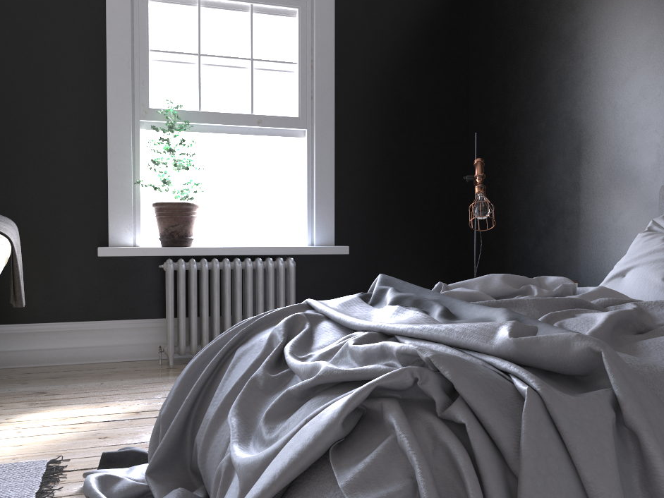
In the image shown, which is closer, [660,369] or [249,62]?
[660,369]

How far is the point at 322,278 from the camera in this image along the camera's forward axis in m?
5.50

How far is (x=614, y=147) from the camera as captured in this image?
423 cm

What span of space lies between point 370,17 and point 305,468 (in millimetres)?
4969

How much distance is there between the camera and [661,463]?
1209 mm

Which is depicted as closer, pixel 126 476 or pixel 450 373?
pixel 450 373

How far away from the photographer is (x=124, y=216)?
482cm

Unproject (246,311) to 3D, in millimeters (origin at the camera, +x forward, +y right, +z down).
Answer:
(4998, -685, 501)

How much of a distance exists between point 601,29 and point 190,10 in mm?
3077

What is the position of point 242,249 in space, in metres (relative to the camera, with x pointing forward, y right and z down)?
(4.96, -0.71, 0.00)

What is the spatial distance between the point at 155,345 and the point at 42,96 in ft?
6.93

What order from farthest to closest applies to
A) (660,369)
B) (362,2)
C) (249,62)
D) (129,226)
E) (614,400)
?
(362,2), (249,62), (129,226), (660,369), (614,400)

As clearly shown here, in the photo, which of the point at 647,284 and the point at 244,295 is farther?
the point at 244,295

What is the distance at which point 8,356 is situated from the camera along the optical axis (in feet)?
15.3

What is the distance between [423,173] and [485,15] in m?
1.50

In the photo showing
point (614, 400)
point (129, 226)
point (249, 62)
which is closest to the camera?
point (614, 400)

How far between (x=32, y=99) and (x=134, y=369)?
2.18 m

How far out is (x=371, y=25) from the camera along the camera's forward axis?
18.4 ft

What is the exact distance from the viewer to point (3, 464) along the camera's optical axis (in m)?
2.66

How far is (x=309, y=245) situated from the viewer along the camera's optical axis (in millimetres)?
5340

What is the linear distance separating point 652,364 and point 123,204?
406cm

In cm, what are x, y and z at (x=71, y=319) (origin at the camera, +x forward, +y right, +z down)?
(483, -203, 55)

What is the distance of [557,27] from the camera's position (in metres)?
4.77
